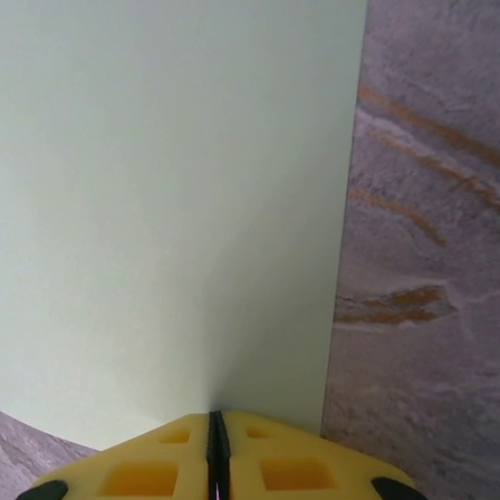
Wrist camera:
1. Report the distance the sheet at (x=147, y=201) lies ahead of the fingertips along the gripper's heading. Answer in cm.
1.1
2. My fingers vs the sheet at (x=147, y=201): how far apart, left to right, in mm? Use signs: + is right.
-14
